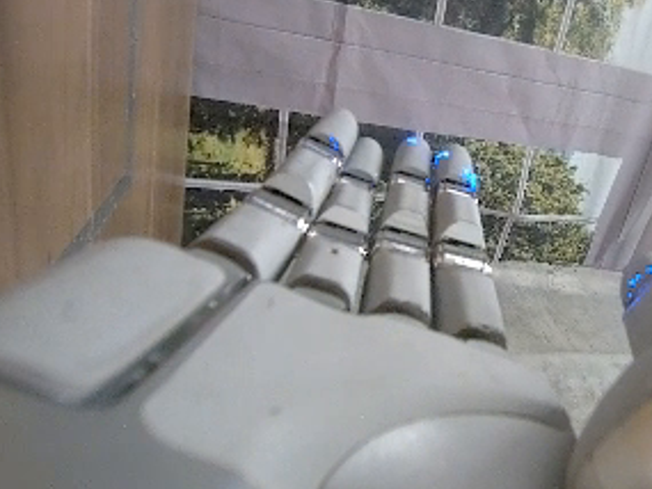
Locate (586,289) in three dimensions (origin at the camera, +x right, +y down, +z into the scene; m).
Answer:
(0.504, 0.086, 0.916)

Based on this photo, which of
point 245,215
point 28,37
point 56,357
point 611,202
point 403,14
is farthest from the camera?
point 611,202

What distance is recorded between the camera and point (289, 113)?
763mm

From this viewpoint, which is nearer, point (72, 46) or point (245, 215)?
point (245, 215)

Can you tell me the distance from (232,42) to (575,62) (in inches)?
19.61

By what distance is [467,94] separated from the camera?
0.74m

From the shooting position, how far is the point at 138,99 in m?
0.51

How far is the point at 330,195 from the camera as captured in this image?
144 mm

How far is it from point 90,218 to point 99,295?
391 mm

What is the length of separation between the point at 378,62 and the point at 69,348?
2.327 ft

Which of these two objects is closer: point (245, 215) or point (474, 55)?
point (245, 215)

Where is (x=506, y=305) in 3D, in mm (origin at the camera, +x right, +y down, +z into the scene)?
(309, 99, 846)

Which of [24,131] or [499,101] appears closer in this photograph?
[24,131]

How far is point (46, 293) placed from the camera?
75 mm

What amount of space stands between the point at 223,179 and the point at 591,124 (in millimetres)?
583

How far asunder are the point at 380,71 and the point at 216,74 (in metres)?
0.21

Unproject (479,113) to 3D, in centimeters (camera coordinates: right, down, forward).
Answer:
(23.6, -18.9, 75.9)

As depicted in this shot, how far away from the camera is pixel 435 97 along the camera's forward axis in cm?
74.7

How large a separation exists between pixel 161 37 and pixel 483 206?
521 mm

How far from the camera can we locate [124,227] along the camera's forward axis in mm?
535

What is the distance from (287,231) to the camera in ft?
0.40

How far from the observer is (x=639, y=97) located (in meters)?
0.74

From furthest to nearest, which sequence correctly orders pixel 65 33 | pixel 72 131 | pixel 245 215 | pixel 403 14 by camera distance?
pixel 403 14, pixel 72 131, pixel 65 33, pixel 245 215
